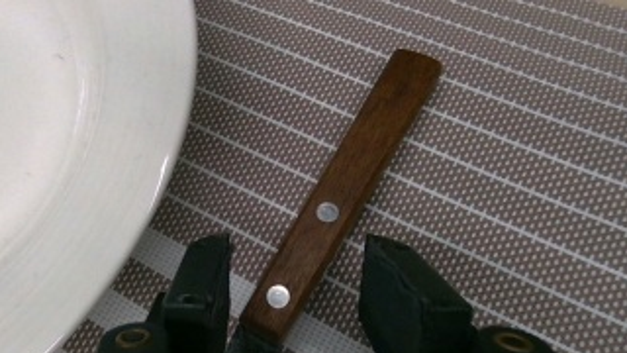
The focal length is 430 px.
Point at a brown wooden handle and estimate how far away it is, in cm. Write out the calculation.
Pixel: (402, 87)
Opposite edges: (319, 181), (361, 206)
Span in the image = √((361 − 319)² + (206 − 181)²) = 49 px
True span ≈ 1.4 cm
Distance = focal length × true span ÷ span in the image = 430 × 1.4 ÷ 49 = 12.3 cm
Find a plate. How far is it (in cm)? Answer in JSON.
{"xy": [16, 100], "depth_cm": 14.9}
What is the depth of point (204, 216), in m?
0.14
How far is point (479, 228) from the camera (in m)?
0.12
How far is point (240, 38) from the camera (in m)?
0.15
